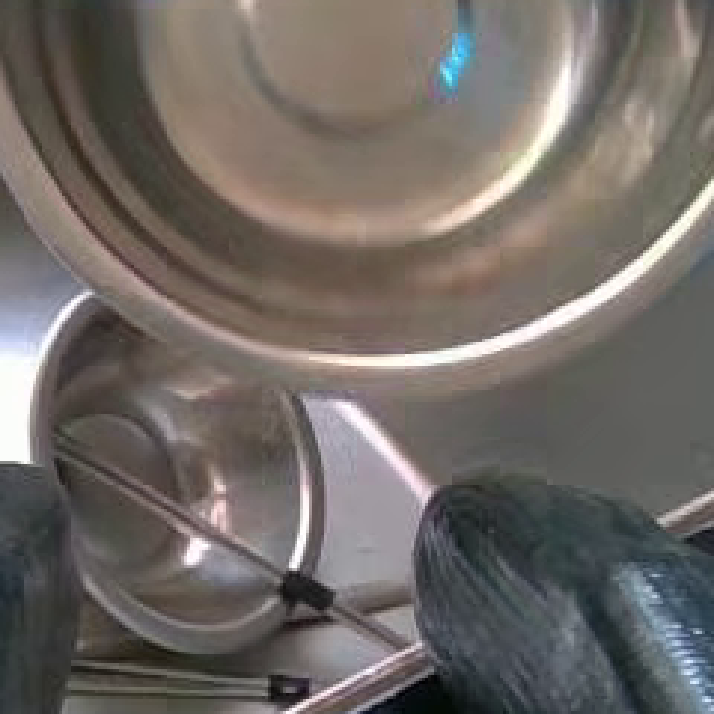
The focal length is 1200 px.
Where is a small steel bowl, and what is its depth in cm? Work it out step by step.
Location: (215, 438)
Endpoints: (30, 425), (313, 564)
Size in pixels = sqrt((313 - 30)**2 + (564 - 425)**2) = 315 px
Real size ~ 11.2 cm
Depth = focal length * real size / size in pixels = 1200 * 11.2 / 315 = 42.7 cm
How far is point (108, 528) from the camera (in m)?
0.404
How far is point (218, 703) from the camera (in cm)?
40.2
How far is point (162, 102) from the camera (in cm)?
18.8
